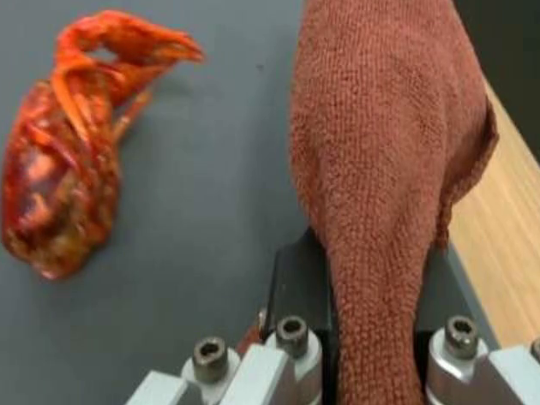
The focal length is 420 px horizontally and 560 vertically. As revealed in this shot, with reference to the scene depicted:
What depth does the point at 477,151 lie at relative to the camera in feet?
0.478

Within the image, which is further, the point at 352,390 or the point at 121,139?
the point at 121,139

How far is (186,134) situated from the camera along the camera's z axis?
18.6 centimetres

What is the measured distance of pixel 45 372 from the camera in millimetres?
122

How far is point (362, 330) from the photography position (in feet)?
0.302

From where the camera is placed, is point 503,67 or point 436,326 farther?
point 503,67

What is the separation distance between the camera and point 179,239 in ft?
0.522

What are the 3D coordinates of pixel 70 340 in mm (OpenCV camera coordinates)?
(-58, 31, 128)

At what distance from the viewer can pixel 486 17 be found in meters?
0.353

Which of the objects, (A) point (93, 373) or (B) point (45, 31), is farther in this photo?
(B) point (45, 31)

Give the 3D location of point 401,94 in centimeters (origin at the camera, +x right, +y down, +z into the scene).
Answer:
(3.8, -2.3, 11.6)

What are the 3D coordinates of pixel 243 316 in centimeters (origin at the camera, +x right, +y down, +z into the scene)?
(-0.9, 3.2, 15.4)

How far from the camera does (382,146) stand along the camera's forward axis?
0.358 feet

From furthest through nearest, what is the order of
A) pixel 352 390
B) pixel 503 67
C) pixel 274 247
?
pixel 503 67, pixel 274 247, pixel 352 390

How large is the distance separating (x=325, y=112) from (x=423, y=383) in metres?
0.059

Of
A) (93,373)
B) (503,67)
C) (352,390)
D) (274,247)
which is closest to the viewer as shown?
(352,390)

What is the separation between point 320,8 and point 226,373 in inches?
3.54

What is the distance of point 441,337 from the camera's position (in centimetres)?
8.6

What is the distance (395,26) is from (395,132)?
1.22 inches

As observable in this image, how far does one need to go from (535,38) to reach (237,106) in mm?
266

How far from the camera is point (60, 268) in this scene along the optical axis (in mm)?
133

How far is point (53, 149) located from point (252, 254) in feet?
0.247
